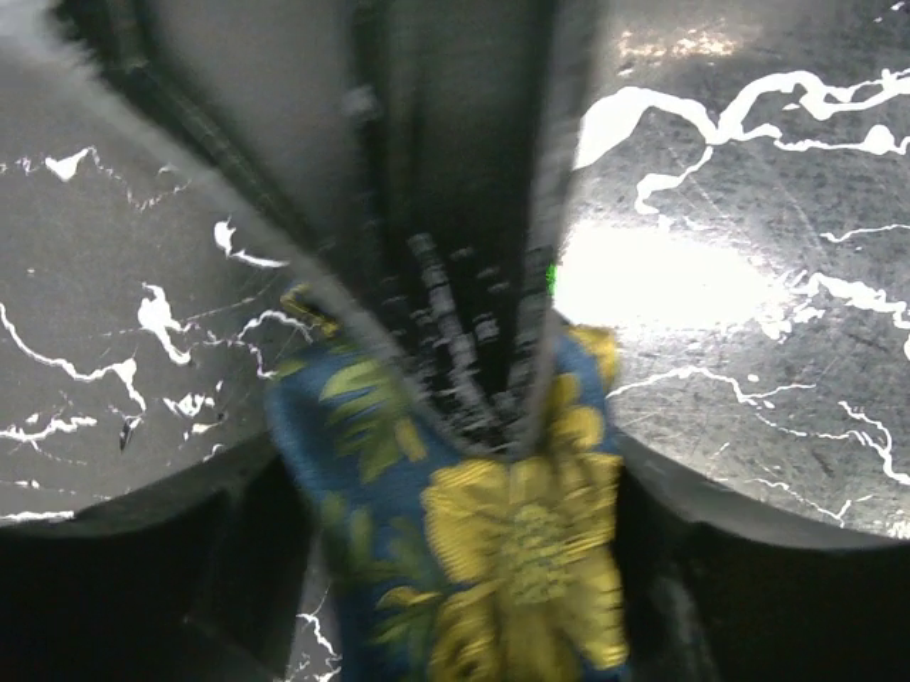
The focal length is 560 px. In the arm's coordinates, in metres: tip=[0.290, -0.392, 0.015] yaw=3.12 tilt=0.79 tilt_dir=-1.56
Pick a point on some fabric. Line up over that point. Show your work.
Fabric: at (472, 567)
Where the gripper would land: (449, 418)
Offset right in the image ≈ 0.006 m
Offset up in the image ≈ -0.011 m
Image right, in the arm's axes = (cos(yaw), sin(yaw)) = (cos(3.12), sin(3.12)) = (-1.000, 0.022)
Image up, in the arm's axes = (-sin(yaw), cos(yaw)) = (-0.022, -1.000)
Move = offset right × image right + offset up × image up = 0.006 × (-1.000, 0.022) + (-0.011) × (-0.022, -1.000) = (-0.006, 0.011) m
Goal = tip + move = (0.290, -0.392) + (-0.006, 0.011) = (0.284, -0.381) m
Distance to move = √((-0.006)² + 0.011²) = 0.013 m
Lined up before moving (within 0.02 m)? 0.013 < 0.02, so yes
